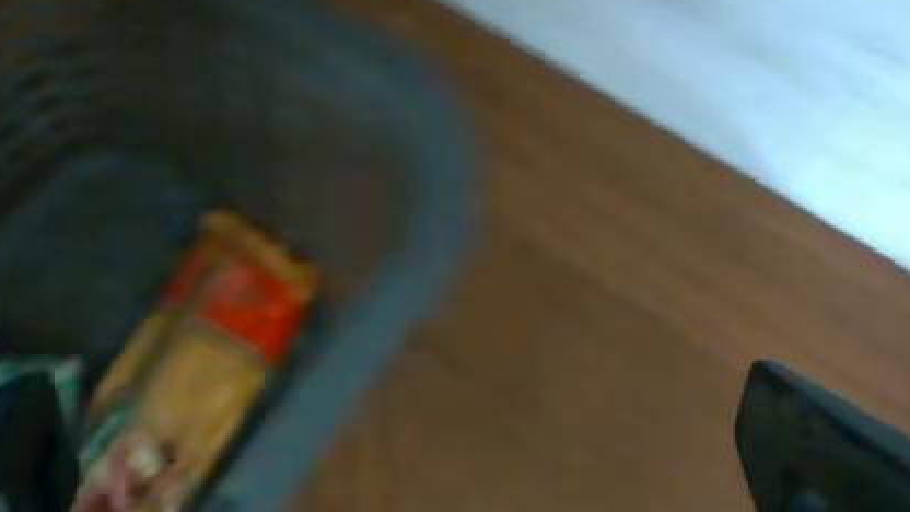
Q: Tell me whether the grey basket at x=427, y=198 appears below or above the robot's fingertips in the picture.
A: above
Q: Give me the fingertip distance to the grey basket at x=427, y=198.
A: 153 mm
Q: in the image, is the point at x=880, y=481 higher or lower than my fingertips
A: lower
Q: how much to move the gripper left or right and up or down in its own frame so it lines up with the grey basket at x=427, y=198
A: right by 7 mm, then down by 50 mm
